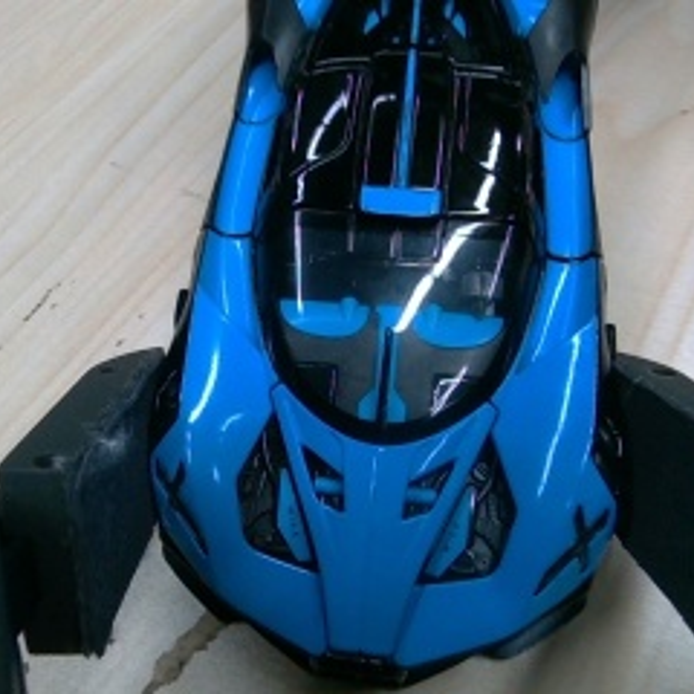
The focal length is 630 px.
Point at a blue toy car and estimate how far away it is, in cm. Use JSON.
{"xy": [386, 501], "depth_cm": 7.4}
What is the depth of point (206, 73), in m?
0.18
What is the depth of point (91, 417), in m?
0.07
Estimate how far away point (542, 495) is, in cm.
7.4
